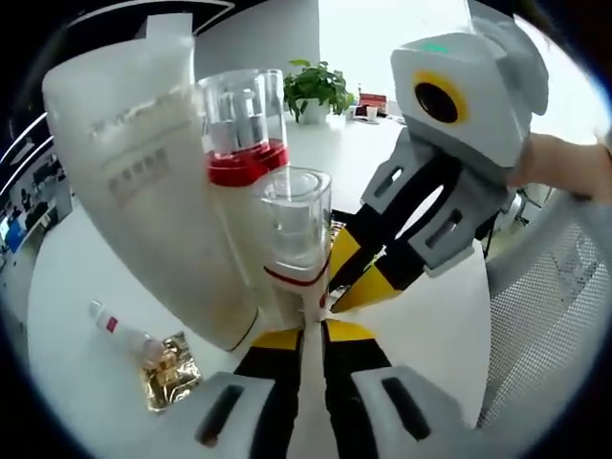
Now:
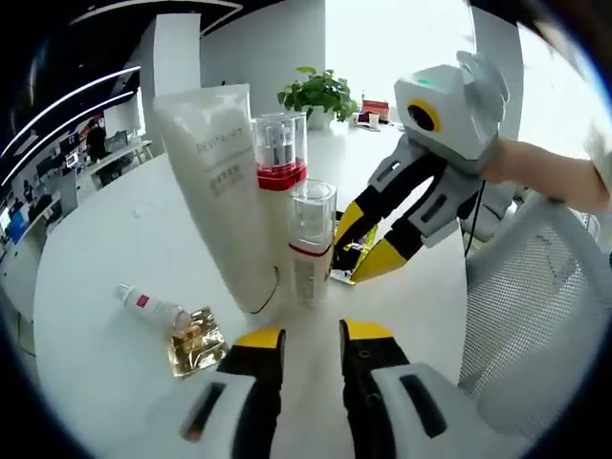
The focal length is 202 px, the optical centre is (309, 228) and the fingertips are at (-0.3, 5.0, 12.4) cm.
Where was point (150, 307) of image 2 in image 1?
[119, 332]
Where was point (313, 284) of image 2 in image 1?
[304, 319]
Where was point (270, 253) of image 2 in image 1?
[239, 278]
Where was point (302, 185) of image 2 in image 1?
[281, 178]
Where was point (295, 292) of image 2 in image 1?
[281, 323]
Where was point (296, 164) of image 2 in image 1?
[270, 146]
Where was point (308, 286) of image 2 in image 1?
[297, 320]
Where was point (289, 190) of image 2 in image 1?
[257, 185]
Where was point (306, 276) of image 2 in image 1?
[293, 309]
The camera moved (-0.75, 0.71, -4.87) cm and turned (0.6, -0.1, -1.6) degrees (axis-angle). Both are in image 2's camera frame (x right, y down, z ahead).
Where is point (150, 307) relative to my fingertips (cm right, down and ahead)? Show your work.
Same point in image 1: (119, 332)
Lens distortion: too large to triangulate
Depth by eye ≈ 14.1 cm
Right of the camera ≈ -15.7 cm
Down from the camera ≈ 7.7 cm
From the fingertips = (right, down, depth) - fingertips = (-15.7, 7.7, 14.1) - (-0.3, 5.0, 12.4) = (-15.4, 2.7, 1.7) cm
Between the fingers? no
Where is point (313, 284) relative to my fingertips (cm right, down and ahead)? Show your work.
Same point in image 1: (304, 319)
Lens distortion: too large to triangulate
Depth by eye ≈ 15.4 cm
Right of the camera ≈ 0.2 cm
Down from the camera ≈ 4.4 cm
From the fingertips = (right, down, depth) - fingertips = (0.2, 4.4, 15.4) - (-0.3, 5.0, 12.4) = (0.5, -0.6, 3.0) cm
Between the fingers? no
